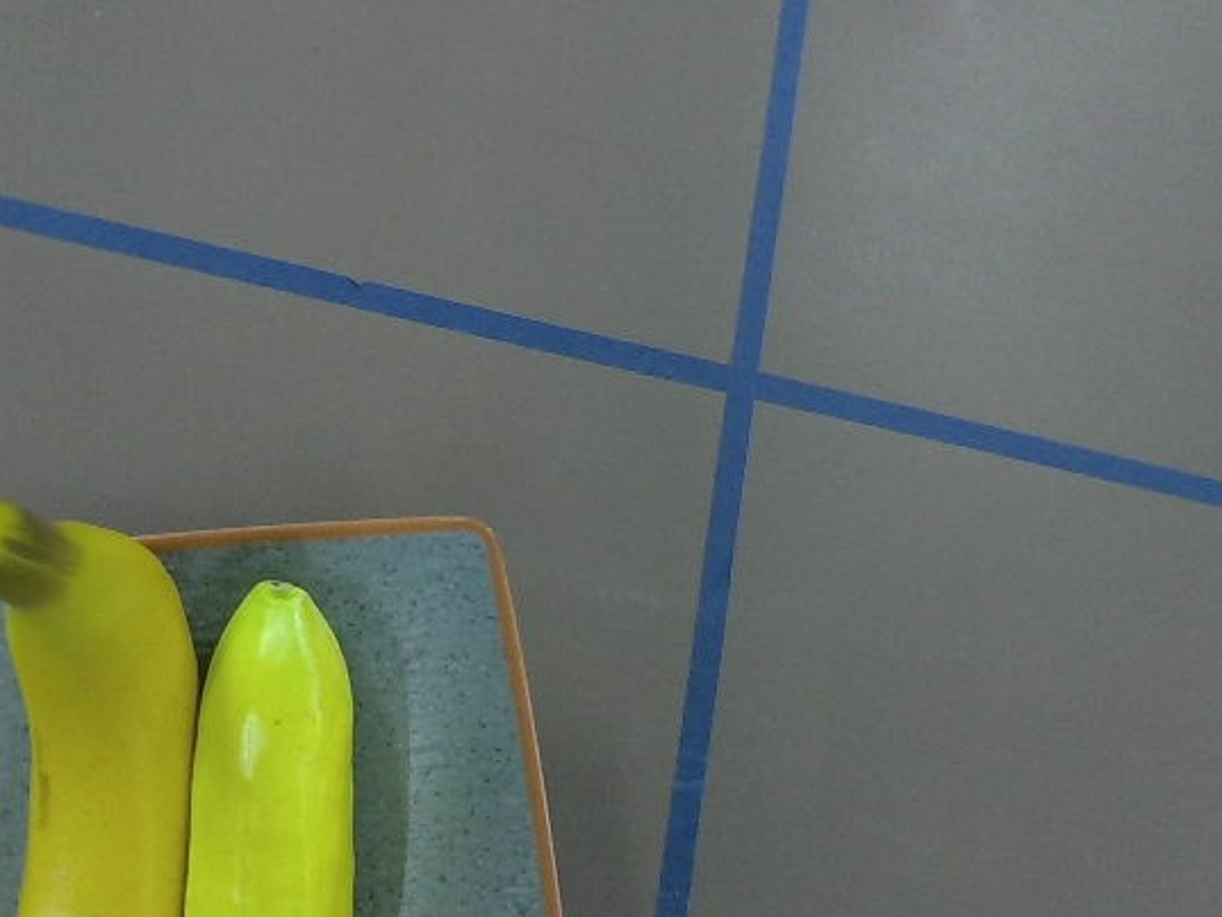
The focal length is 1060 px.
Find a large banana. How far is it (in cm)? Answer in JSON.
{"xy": [267, 888], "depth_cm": 23.9}
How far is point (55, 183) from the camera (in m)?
0.338
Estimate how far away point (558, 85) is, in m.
0.373
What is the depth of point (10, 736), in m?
0.259
